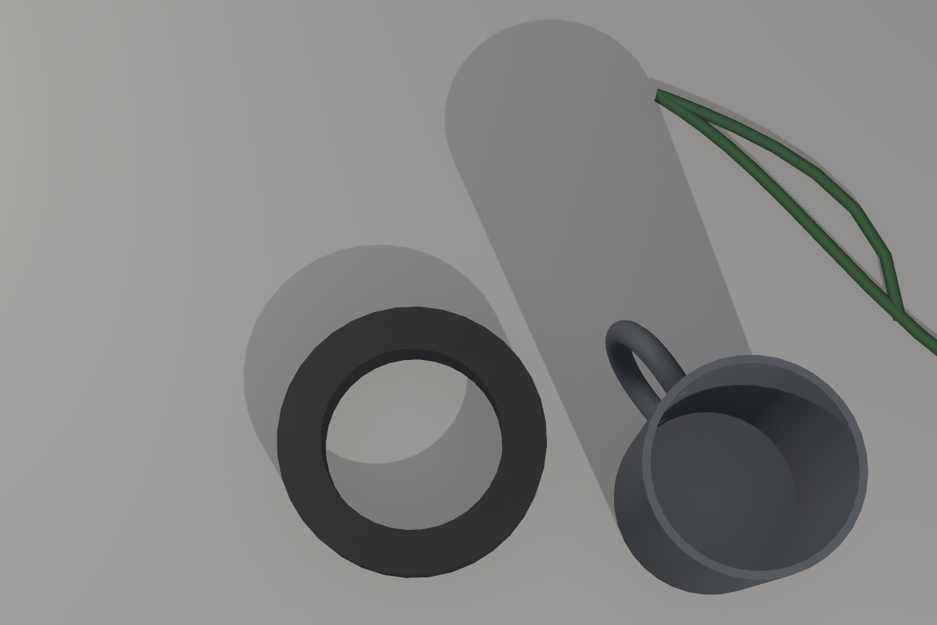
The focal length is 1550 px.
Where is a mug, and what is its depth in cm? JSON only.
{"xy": [733, 468], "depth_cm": 66.2}
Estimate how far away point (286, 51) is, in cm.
70.9
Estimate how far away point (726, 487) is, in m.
0.660
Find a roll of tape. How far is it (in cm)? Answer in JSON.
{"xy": [375, 351], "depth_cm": 65.3}
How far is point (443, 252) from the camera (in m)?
0.688
